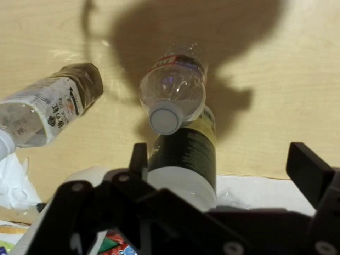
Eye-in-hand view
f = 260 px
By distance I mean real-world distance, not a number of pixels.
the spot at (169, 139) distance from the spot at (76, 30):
0.232 metres
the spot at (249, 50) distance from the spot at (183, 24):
0.100 metres
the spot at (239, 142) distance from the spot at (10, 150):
0.333 metres
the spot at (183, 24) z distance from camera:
0.368 metres
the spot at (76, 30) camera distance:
0.396 metres
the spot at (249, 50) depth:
0.372 metres
